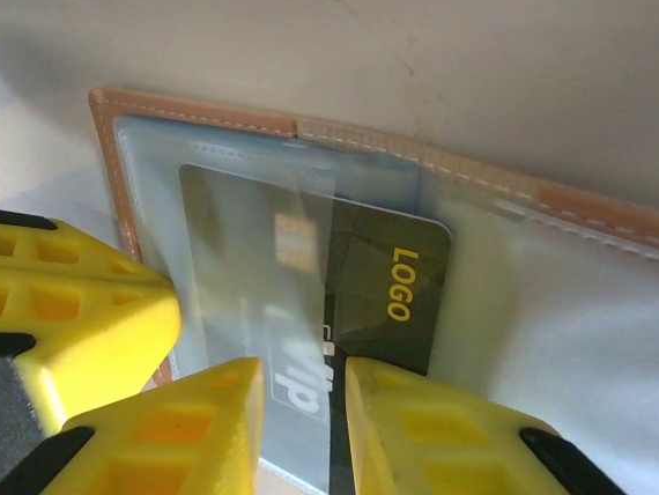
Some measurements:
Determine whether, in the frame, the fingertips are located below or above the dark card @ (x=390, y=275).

Below

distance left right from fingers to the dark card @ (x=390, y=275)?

Right: 15 millimetres

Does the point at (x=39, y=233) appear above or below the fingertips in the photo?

Above

